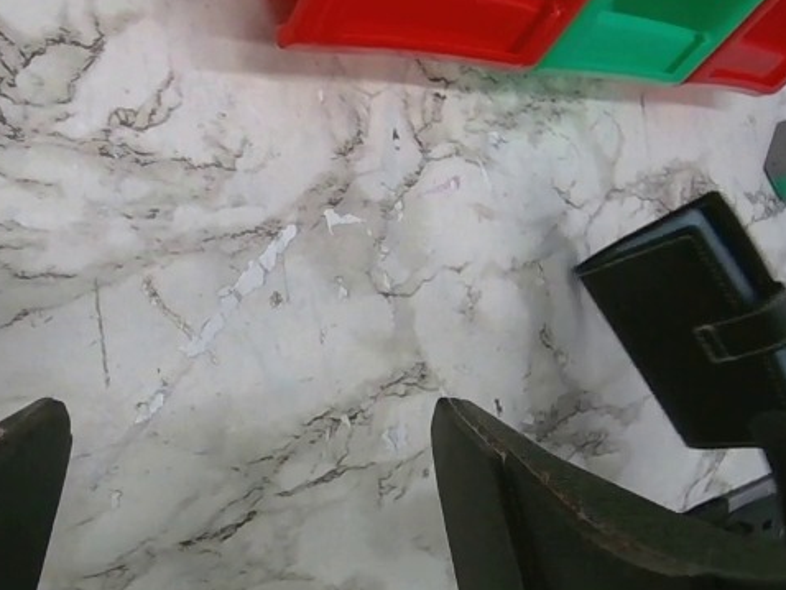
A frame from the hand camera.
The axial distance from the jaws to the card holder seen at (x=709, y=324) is 110 mm.
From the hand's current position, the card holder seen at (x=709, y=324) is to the right.
